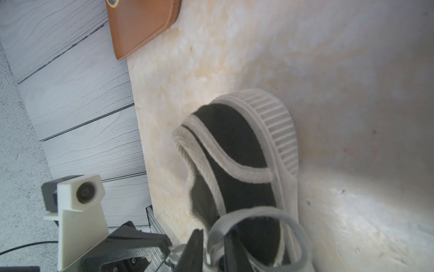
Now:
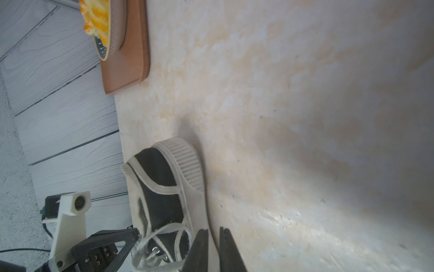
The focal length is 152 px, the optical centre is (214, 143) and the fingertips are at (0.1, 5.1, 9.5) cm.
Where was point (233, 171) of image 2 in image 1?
[354, 150]
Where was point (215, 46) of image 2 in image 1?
out of view
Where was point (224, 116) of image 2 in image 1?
[347, 51]
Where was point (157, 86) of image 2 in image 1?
[192, 31]
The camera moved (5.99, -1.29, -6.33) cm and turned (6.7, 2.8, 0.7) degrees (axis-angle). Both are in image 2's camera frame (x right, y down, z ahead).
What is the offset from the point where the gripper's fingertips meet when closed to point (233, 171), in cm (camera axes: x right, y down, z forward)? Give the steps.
In image 1: (354, 150)
Lens distortion: small
Corrected for the turn = (354, 150) rotated by (-6.7, -2.8, -0.7) degrees = (342, 166)
Disparity in x = 342 - 233 = 109 px
Pixels from centre = 342 - 214 = 128 px
Depth = (focal length * move right - pixels from centre * move ahead) / disparity = (152 * 5.99 - 128 * (-6.33)) / 109 = (910.48 - (-810.24)) / 109 = 1720.72 / 109 = 15.8 cm
Right of the camera ≈ 2.0 cm
Down from the camera ≈ 2.6 cm
Offset = (right, down, depth) - fingertips = (2.0, 2.6, 15.8) - (0.1, 5.1, 9.5) = (1.9, -2.5, 6.3) cm
Between the fingers? no
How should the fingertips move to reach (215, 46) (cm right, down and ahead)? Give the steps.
In image 1: out of view, so can't triangulate
Depth ≈ 15.2 cm
Right of the camera ≈ 0.2 cm
Down from the camera ≈ -9.1 cm
Offset = (right, down, depth) - fingertips = (0.2, -9.1, 15.2) - (0.1, 5.1, 9.5) = (0.1, -14.2, 5.7) cm
Between the fingers? no
